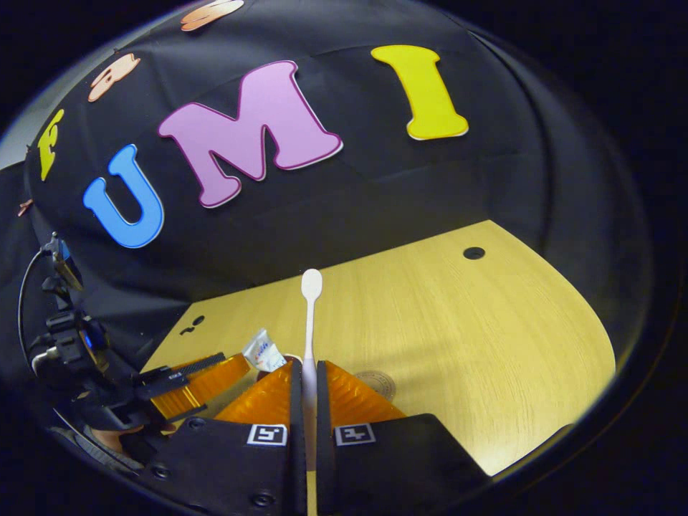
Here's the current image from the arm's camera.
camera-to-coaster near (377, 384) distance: 0.289 m
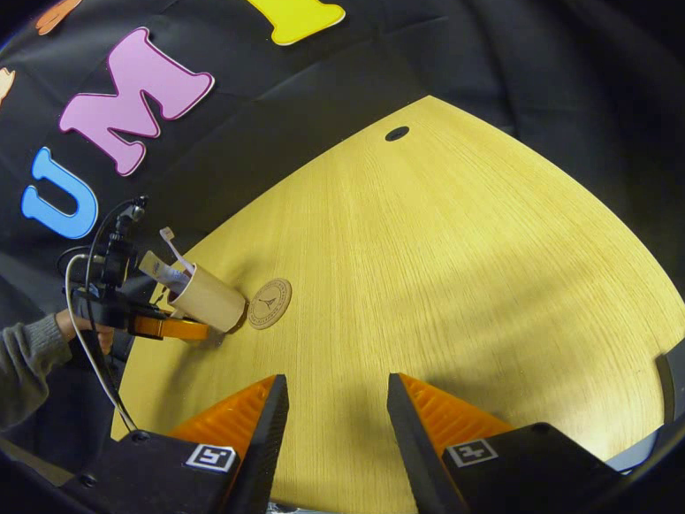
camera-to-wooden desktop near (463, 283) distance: 0.230 m
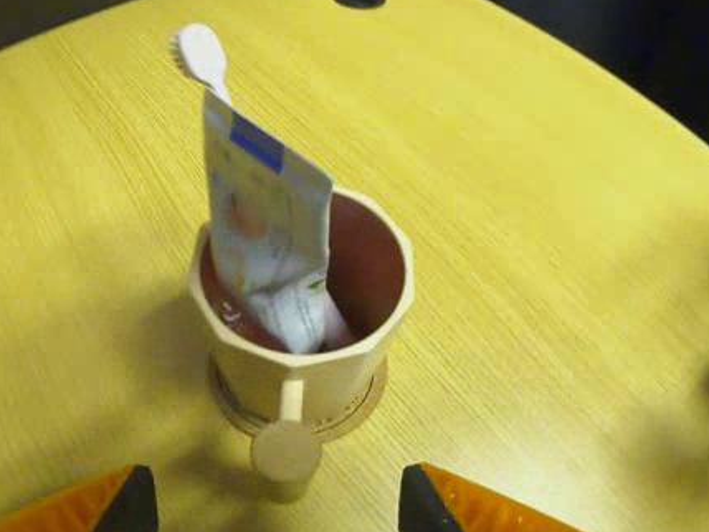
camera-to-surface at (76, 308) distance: 0.265 m
